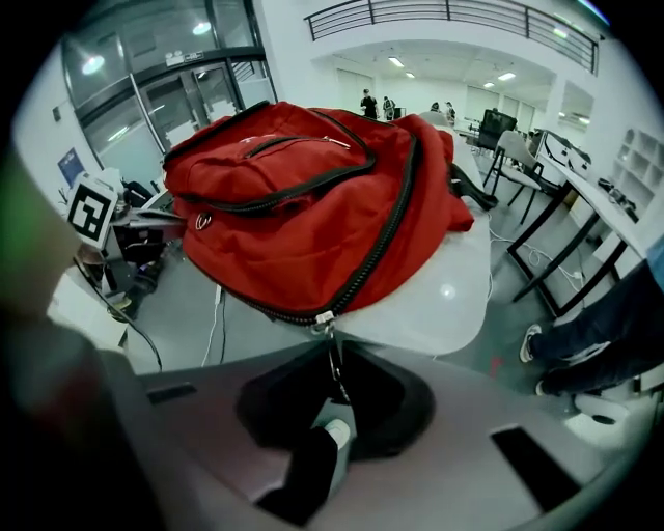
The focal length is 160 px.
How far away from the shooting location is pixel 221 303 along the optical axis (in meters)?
1.023

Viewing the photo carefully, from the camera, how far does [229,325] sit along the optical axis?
3.049 feet

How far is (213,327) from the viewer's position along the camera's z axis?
935mm

